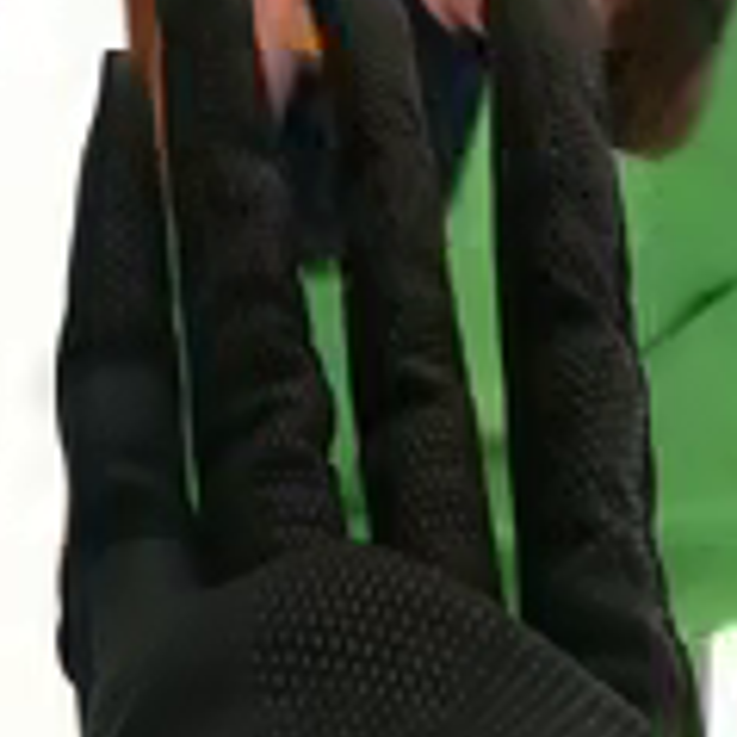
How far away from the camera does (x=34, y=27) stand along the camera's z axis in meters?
0.300

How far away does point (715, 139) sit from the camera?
146.1 centimetres

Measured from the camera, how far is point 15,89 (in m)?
0.286

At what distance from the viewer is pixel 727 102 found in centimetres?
144.1

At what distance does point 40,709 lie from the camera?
301 mm

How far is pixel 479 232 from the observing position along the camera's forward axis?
1.410 meters

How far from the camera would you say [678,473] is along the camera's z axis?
5.287 feet

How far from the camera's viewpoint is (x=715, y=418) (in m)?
1.589
